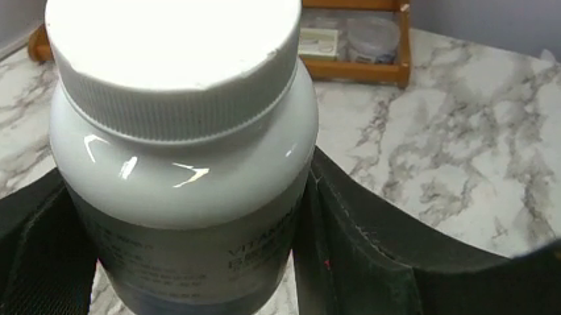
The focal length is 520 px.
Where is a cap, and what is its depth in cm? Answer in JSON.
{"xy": [173, 21], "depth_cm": 7.4}
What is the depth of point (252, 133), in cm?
7.9
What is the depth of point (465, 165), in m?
0.503
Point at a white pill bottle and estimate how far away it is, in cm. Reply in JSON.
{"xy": [185, 108], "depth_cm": 6.9}
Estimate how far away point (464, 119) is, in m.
0.556
